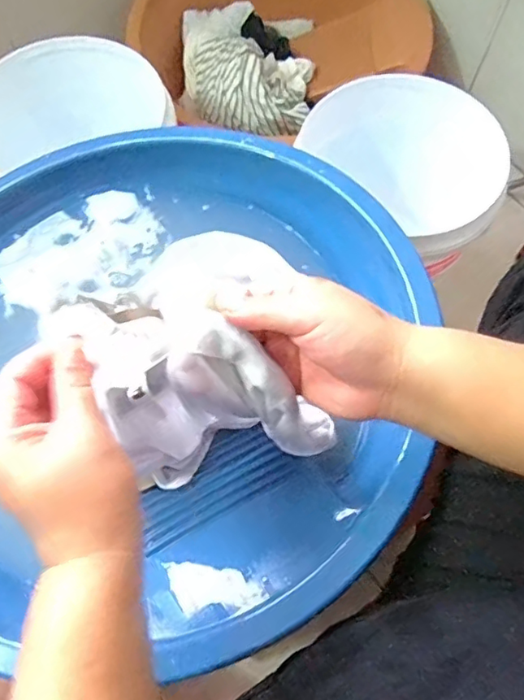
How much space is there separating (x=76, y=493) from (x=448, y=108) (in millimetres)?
662

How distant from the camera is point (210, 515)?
428 millimetres

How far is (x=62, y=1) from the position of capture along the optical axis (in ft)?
3.21

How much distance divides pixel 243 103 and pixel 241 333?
0.69 m

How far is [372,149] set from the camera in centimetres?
77.1

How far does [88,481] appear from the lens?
256 mm

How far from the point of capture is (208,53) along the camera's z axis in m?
0.94

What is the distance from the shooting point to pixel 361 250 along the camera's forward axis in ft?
1.70

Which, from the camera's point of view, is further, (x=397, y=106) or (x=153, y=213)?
(x=397, y=106)

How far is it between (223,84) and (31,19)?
36.9cm

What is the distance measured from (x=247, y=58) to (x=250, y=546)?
2.547 ft

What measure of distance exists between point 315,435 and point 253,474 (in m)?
0.07

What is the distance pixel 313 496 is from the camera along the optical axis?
0.41 m

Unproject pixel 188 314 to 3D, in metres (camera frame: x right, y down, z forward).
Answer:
(-0.071, -0.034, 0.544)

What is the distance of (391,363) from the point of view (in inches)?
11.52

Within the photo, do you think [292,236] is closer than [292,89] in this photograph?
Yes

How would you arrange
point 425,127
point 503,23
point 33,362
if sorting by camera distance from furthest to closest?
point 503,23, point 425,127, point 33,362

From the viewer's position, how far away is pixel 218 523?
42.0 cm

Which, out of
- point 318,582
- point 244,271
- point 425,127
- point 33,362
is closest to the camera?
point 33,362

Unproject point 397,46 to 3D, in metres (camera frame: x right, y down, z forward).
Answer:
(0.217, -0.484, 0.916)

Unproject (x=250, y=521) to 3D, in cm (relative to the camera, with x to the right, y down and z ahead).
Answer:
(-0.9, 12.9, 41.6)

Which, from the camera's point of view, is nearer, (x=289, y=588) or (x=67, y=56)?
(x=289, y=588)

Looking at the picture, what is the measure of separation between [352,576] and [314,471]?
7.9cm
